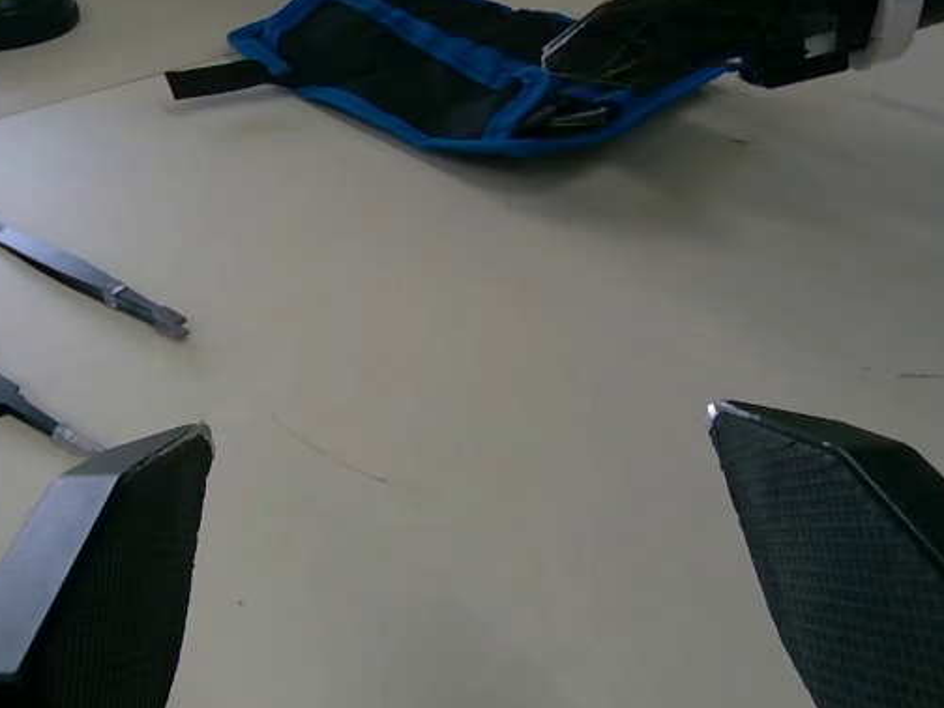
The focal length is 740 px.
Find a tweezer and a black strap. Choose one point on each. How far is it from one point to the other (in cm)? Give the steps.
Tweezer: pixel (60, 265), depth ≈ 25.0 cm
Black strap: pixel (238, 75), depth ≈ 35.2 cm
Offset across the image ≈ 11.1 cm
Depth offset = 35.2 − 25.0 = 10.2 cm
Total distance = √(offset across the image² + depth offset²) = √(11.1² + 10.2²) = 15.1 cm
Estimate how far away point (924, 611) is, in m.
0.06
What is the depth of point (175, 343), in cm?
22.6
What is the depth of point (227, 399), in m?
0.21
